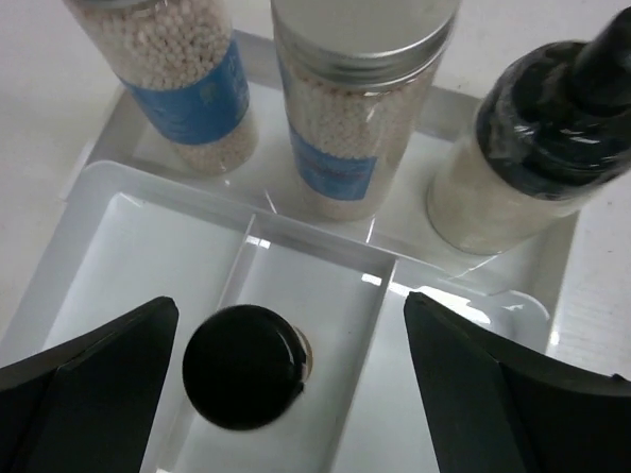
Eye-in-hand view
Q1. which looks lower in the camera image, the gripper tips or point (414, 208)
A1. the gripper tips

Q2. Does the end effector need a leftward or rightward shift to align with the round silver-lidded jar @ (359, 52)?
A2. right

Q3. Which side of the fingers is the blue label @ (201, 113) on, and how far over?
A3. 4.4 centimetres to the left

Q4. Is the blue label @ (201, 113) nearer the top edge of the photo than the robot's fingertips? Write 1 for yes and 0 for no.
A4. 1

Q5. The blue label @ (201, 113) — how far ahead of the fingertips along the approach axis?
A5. about 10.1 centimetres

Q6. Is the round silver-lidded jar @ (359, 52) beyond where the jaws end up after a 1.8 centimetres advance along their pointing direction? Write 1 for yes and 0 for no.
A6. 1

